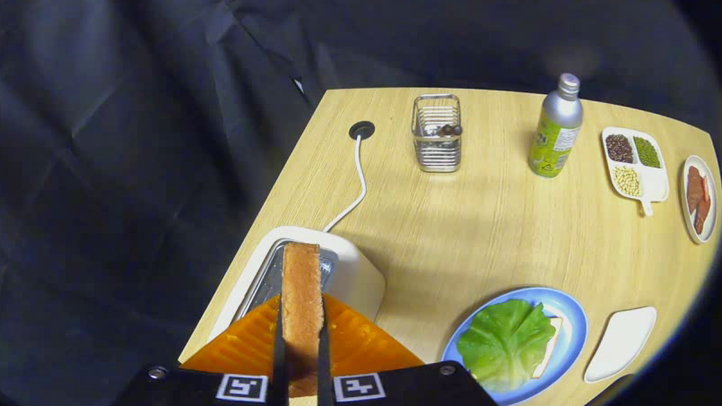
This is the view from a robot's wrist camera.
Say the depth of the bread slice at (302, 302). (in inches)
4.5 inches.
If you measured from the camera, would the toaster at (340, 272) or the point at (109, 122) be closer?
The toaster at (340, 272).
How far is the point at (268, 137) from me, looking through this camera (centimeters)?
95.6 centimeters.
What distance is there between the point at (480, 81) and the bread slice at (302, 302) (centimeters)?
75.3 centimeters.
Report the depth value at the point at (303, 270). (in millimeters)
125 millimeters.
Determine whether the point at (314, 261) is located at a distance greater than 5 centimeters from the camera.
Yes.
